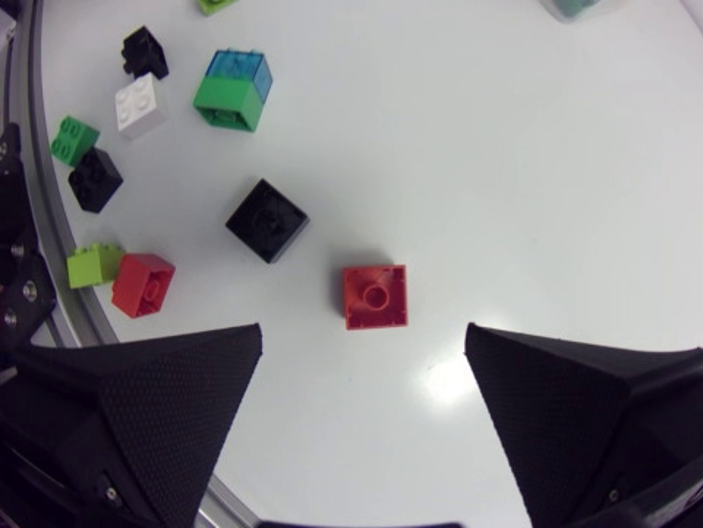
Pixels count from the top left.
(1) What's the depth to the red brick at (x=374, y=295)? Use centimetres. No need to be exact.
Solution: 17 cm
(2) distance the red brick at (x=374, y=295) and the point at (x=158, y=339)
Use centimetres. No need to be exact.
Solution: 12 cm
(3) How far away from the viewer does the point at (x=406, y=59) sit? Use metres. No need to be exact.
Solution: 0.19 m
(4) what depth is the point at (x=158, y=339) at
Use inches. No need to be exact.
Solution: 3 in
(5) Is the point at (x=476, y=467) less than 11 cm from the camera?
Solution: no
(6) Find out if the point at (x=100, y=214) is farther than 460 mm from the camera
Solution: no
